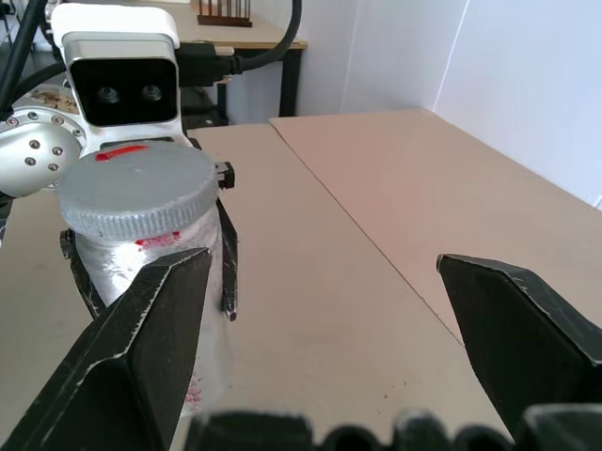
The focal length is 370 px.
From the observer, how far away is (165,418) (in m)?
0.067

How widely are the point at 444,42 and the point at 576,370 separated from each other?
855 millimetres

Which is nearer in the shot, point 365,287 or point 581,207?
point 365,287

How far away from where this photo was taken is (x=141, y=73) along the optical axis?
0.154 meters

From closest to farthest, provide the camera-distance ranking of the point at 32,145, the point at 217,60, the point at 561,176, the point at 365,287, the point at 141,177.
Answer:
the point at 141,177
the point at 217,60
the point at 32,145
the point at 365,287
the point at 561,176

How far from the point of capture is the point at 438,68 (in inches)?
30.94

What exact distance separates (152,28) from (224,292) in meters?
0.113

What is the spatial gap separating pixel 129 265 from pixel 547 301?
112mm

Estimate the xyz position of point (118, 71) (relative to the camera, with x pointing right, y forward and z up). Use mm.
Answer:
(-73, 149, 63)

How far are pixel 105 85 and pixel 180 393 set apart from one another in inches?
5.23

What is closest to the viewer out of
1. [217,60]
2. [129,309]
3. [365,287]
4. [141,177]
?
[129,309]

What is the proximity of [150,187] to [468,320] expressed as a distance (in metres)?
0.099

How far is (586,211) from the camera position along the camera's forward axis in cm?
59.3

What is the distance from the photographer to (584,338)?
60mm

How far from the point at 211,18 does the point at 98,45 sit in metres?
1.062

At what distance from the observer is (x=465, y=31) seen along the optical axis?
72.0 centimetres

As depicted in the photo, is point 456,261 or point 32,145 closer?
point 456,261

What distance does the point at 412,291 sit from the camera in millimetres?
398

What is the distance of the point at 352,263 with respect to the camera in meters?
0.424

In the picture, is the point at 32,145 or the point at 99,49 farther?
the point at 32,145

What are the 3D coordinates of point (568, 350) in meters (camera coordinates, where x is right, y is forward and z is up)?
(0.045, 0.060, -0.020)

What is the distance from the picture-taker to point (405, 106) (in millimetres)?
875

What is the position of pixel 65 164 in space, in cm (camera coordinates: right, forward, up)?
(-14.5, 23.0, 3.9)
